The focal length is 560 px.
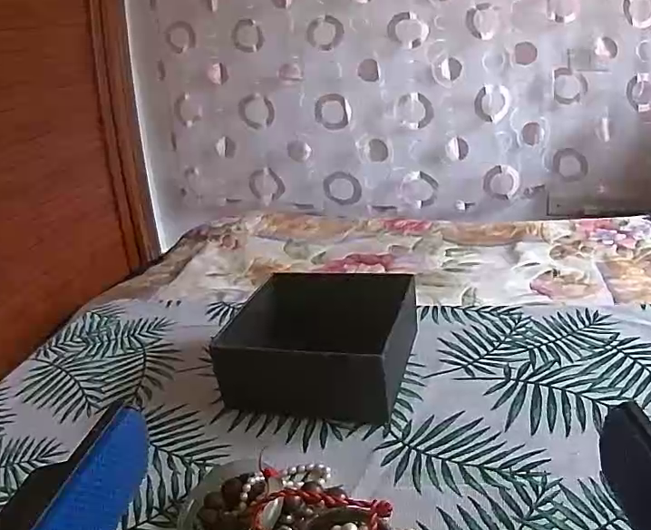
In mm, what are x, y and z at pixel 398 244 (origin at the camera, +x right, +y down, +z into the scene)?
(192, -54, 1468)

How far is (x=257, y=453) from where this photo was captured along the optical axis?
0.362 metres

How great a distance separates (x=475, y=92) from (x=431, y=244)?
0.924 m

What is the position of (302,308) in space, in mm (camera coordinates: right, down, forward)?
(-21, 38, 494)

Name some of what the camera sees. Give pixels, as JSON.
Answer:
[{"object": "open black box", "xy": [317, 346]}]

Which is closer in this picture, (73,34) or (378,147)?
(73,34)

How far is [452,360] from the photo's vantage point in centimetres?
43.4

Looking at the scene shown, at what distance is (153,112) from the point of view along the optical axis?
2395mm

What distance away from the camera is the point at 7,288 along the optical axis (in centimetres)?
106.7

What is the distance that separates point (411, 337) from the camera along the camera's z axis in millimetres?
452

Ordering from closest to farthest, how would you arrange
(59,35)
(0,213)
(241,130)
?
(0,213) < (59,35) < (241,130)

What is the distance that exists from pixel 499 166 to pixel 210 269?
131.6 cm

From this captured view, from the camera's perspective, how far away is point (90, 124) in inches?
52.62

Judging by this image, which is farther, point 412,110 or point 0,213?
point 412,110

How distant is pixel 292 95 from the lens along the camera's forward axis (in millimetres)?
2229

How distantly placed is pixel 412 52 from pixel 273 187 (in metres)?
0.820

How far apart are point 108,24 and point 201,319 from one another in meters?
1.175

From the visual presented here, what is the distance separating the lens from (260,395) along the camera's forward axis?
0.393m
